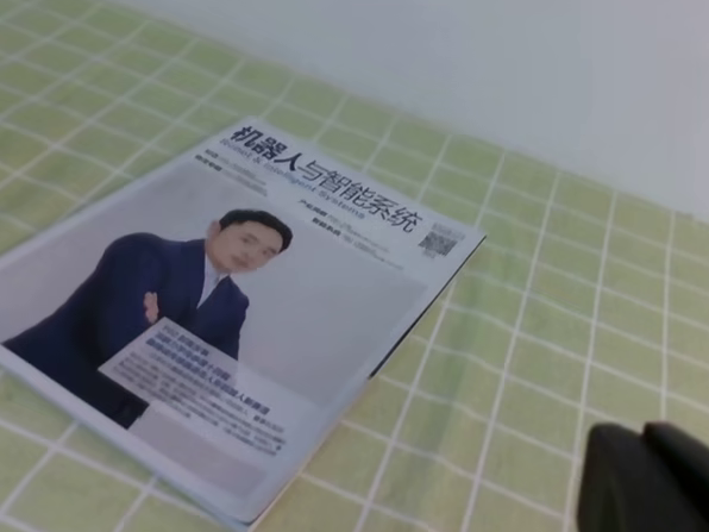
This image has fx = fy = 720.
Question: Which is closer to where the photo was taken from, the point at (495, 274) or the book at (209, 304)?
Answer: the book at (209, 304)

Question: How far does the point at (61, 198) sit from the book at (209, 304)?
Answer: 12.3 cm

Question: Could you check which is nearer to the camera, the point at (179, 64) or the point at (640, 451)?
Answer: the point at (640, 451)

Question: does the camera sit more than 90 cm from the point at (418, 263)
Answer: no

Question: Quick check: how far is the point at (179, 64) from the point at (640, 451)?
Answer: 56.7 cm

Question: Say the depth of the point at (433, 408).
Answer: 40.2 cm

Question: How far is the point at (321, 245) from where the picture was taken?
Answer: 47.9 cm

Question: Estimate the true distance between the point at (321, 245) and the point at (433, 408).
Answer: 13.8 cm

